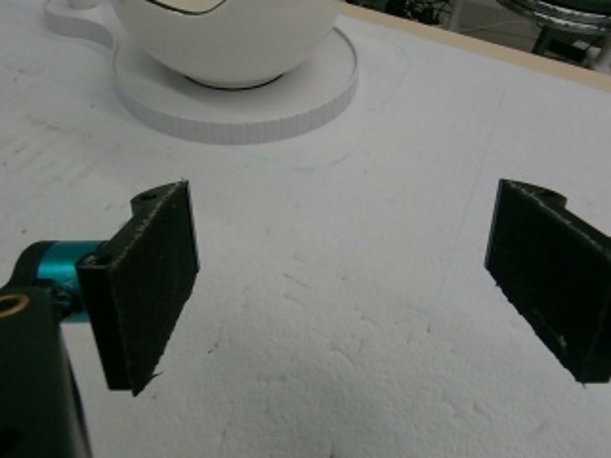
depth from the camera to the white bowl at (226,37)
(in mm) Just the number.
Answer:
206
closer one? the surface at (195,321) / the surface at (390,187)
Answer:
surface at (195,321)
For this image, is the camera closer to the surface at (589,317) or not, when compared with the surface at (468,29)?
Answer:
Yes
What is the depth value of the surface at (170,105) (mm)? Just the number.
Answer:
243
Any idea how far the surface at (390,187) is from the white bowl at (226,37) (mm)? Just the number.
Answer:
114
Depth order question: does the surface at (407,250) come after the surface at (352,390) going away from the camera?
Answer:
Yes
